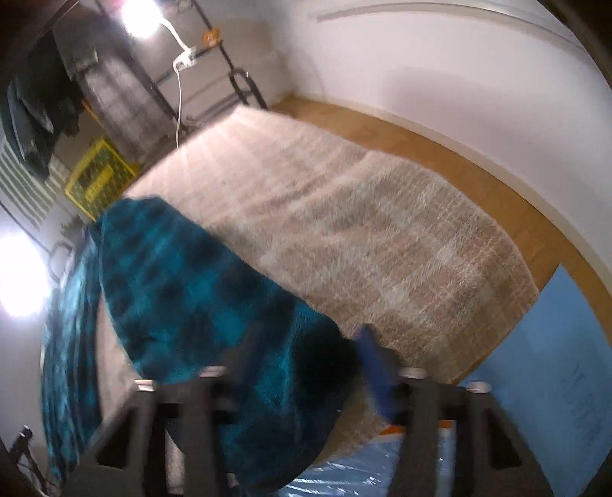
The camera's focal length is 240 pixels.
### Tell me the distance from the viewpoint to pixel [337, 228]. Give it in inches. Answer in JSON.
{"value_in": 6.6}

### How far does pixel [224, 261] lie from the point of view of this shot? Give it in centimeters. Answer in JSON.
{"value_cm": 19.0}

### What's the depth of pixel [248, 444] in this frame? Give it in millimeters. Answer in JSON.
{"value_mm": 101}

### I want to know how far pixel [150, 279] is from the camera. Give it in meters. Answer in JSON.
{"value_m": 0.215}

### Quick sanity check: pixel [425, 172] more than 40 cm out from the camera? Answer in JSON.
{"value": false}

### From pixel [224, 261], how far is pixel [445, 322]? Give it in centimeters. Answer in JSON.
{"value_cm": 17.0}

